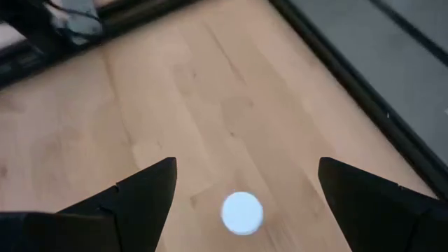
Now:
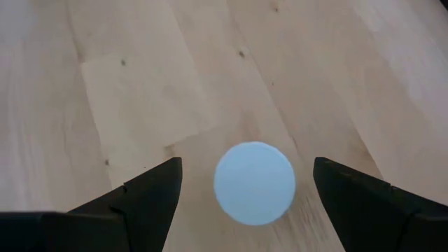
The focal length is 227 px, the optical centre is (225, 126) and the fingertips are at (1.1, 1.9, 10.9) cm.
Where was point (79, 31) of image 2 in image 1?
[129, 125]
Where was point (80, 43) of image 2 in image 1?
[130, 133]
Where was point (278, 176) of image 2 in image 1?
[253, 209]
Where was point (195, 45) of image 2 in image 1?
[203, 129]
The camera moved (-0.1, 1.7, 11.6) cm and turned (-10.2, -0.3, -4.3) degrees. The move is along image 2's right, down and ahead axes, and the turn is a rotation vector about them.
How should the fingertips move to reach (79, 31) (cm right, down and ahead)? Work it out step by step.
In image 1: (129, 125)
Lens distortion: small
With the camera's turn undone = (129, 125) rotated by (10.2, 0.3, 4.3) degrees = (130, 77)
Disparity in x = 130 - 79 = 51 px
Pixels from centre = 130 - 225 = -95 px
Depth = (focal length * move right - pixels from centre * move ahead) / disparity = (227 * (-0.1) - (-95) * 11.6) / 51 = (-22.7 - (-1102)) / 51 = 1079.3 / 51 = 21.2 cm
Right of the camera ≈ -13.8 cm
Down from the camera ≈ -9.0 cm
Offset = (right, down, depth) - fingertips = (-13.8, -9.0, 21.2) - (1.1, 1.9, 10.9) = (-14.9, -10.9, 10.3) cm
Would the fingertips close on that exact spot? no
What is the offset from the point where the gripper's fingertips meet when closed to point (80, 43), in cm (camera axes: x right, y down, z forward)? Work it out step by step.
In image 1: (130, 133)
Lens distortion: small
With the camera's turn undone = (130, 133) rotated by (10.2, 0.3, 4.3) degrees = (131, 85)
Disparity in x = 131 - 80 = 51 px
Pixels from centre = 131 - 225 = -94 px
Depth = (focal length * move right - pixels from centre * move ahead) / disparity = (227 * (-0.1) - (-94) * 11.6) / 51 = (-22.7 - (-1090.4)) / 51 = 1067.7 / 51 = 20.9 cm
Right of the camera = (x - centre x) * depth / focal length = (80 - 225) * 20.9 / 227 = -13.4 cm
Down from the camera = (y - centre y) * depth / focal length = (43 - 126) * 20.9 / 227 = -7.6 cm
Offset = (right, down, depth) - fingertips = (-13.4, -7.6, 20.9) - (1.1, 1.9, 10.9) = (-14.5, -9.5, 10.0) cm
Would the fingertips close on that exact spot? no
